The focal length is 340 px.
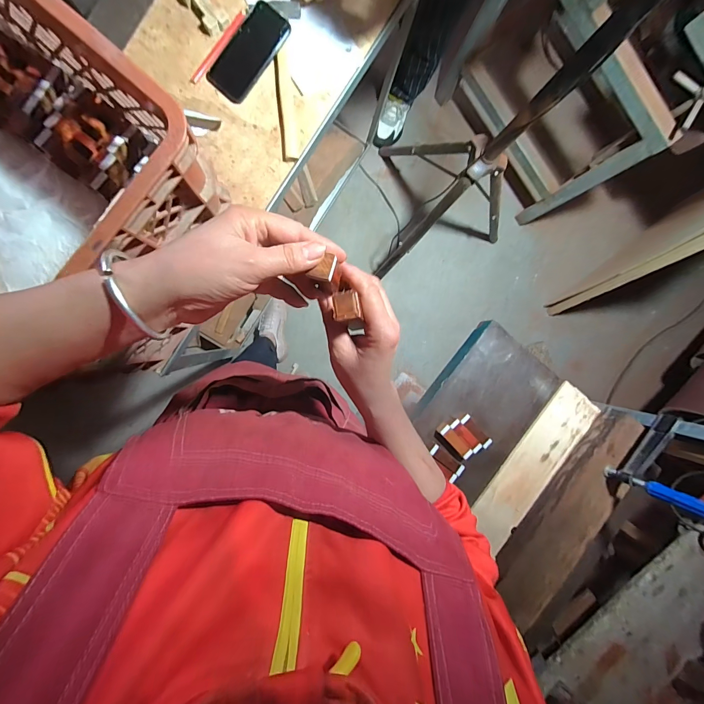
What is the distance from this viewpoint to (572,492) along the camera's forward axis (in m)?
0.683

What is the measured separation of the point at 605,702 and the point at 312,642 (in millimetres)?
1298

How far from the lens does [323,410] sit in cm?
51.4

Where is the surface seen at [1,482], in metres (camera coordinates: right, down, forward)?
(-0.222, 0.083, 0.216)

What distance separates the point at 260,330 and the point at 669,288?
72.82 inches

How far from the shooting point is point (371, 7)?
2.111ft

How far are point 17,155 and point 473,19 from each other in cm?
137.7

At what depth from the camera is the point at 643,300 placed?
5.149ft

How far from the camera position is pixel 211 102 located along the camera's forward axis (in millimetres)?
630

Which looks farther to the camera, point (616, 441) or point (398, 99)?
point (398, 99)

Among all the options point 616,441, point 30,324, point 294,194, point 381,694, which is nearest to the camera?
point 381,694

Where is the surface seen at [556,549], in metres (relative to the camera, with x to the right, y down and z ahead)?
(0.411, 0.398, 0.687)

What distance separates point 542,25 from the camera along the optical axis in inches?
58.22

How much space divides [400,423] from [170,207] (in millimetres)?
340

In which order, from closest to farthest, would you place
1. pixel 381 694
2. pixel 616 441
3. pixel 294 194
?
pixel 381 694 < pixel 616 441 < pixel 294 194

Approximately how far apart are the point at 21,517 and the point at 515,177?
5.976 feet

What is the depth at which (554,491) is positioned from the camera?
686mm

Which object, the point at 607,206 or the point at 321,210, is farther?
the point at 607,206

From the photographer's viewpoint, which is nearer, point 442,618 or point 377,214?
point 442,618

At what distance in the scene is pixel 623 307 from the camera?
61.18 inches

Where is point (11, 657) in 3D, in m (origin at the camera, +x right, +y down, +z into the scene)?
(-0.145, 0.130, 0.145)

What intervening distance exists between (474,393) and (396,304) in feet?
2.841

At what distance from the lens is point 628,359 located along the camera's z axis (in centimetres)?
163.4
